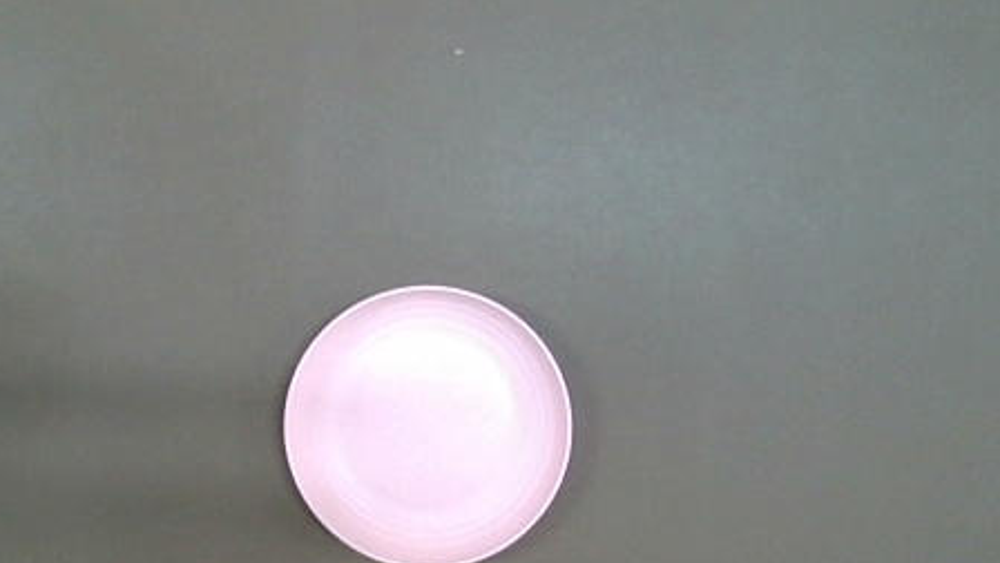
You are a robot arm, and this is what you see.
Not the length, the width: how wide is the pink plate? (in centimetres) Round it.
I'd put it at 20 cm.

